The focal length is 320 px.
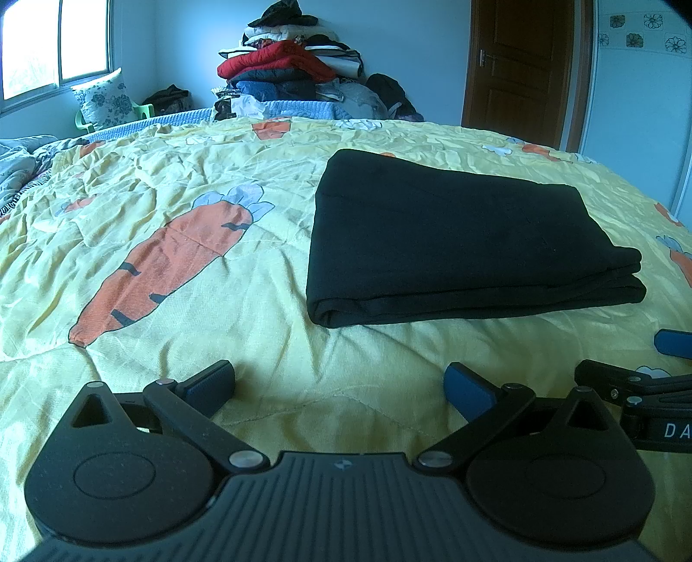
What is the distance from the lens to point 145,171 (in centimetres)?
39.3

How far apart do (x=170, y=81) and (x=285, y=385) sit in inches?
122.58

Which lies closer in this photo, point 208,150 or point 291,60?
point 208,150

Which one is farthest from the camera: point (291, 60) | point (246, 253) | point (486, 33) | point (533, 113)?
point (533, 113)

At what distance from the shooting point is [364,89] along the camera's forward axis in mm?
1809

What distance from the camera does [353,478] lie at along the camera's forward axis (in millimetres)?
53

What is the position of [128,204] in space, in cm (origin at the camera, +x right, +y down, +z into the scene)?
(-24.5, -9.8, 30.1)

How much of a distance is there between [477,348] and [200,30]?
118.89 inches

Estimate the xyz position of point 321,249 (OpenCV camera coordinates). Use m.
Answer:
(-0.013, -0.025, 0.195)

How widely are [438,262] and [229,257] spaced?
0.476ft

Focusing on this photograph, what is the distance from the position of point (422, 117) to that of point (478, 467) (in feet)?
8.01

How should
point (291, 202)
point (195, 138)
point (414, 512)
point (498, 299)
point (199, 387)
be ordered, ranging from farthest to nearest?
point (195, 138) → point (291, 202) → point (498, 299) → point (199, 387) → point (414, 512)

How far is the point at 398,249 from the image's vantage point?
0.19m

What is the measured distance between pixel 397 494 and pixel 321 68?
2115mm

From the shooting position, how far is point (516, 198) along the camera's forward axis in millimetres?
265

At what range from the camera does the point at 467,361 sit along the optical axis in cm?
15.3

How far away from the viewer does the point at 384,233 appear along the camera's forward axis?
209 mm

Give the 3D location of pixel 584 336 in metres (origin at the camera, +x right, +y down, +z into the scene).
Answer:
(0.154, 0.030, 0.163)

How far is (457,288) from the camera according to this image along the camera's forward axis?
17.1cm

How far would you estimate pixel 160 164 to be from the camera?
1.315 feet

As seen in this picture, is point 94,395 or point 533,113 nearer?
point 94,395

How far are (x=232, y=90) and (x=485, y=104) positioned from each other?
179.5cm

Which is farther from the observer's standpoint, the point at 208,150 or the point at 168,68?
the point at 168,68
